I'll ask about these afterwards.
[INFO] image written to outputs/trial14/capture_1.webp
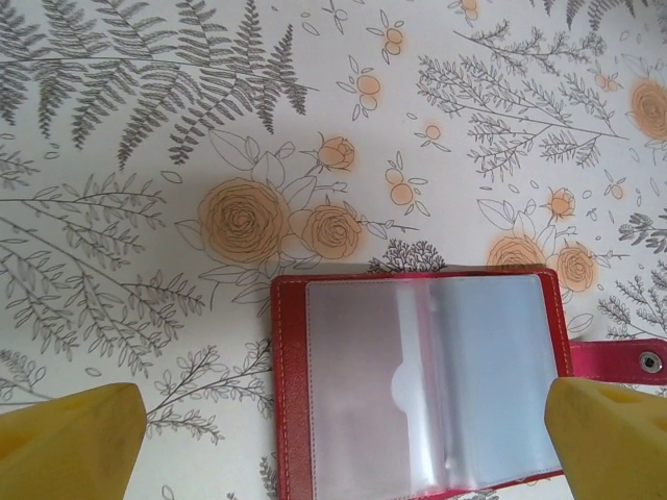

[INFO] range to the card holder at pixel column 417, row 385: 191 millimetres
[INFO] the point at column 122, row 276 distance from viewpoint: 163 millimetres
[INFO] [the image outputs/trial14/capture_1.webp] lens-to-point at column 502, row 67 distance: 245 millimetres
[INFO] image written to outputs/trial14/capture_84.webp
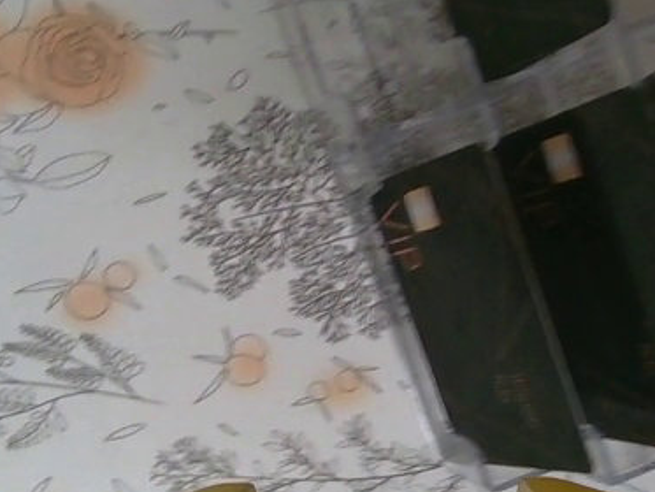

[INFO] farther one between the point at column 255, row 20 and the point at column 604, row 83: The point at column 255, row 20
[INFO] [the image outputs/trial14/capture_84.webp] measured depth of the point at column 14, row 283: 195 millimetres
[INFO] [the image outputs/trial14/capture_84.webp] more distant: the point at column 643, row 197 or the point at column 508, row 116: The point at column 508, row 116
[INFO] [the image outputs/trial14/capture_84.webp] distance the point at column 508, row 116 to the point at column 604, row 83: 29 millimetres
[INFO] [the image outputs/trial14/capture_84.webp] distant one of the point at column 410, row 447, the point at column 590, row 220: The point at column 410, row 447
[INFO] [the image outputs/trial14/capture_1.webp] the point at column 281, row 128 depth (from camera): 195 millimetres
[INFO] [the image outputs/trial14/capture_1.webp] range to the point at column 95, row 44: 176 millimetres
